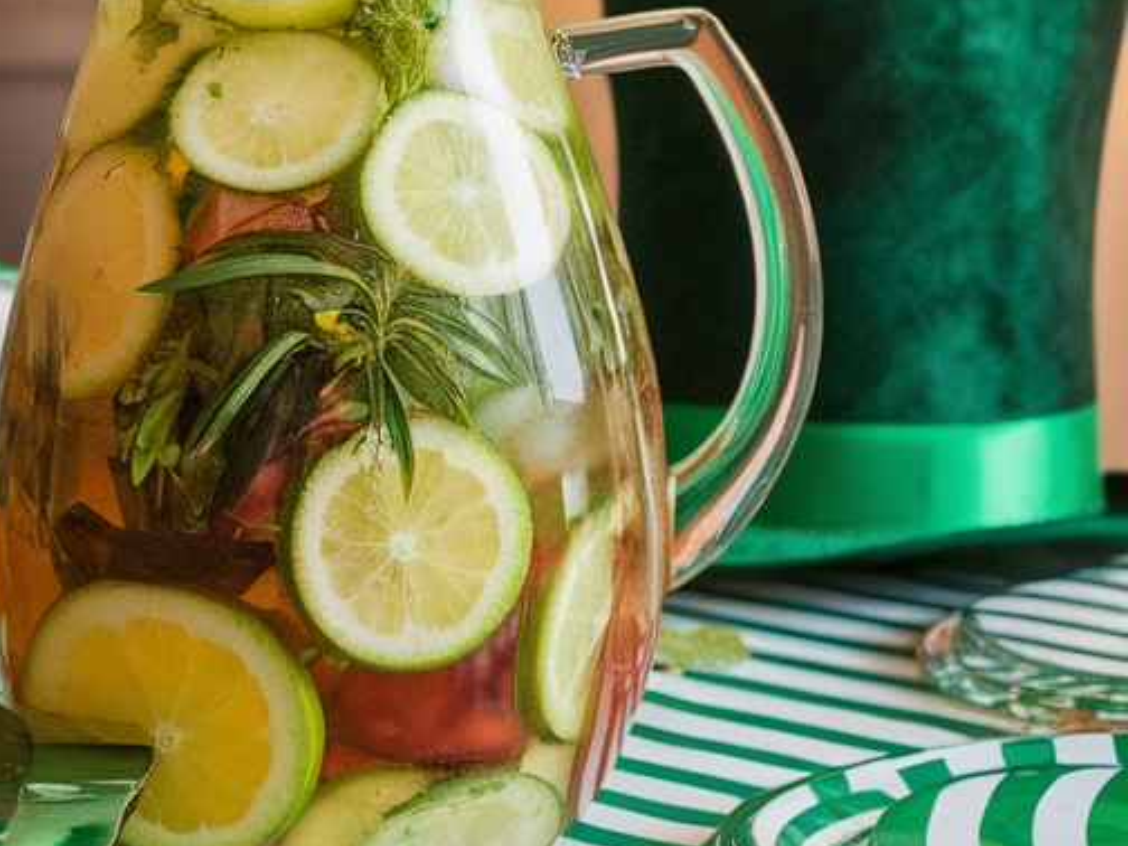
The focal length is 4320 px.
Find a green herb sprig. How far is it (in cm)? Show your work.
Location: (348, 336)
Edge pixels: (148, 287), (524, 381)
Size in pixels = sqrt((524 - 148)^2 + (381 - 287)^2) = 388 px
True size ≈ 8.6 cm
Distance from the camera = focal length * true size / size in pixels = 4320 * 8.6 / 388 = 95.8 cm
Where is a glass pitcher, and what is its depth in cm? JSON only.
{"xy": [359, 374], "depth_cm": 95.6}
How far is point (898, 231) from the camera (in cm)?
125.9
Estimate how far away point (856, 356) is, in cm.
125.5
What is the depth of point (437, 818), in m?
0.963
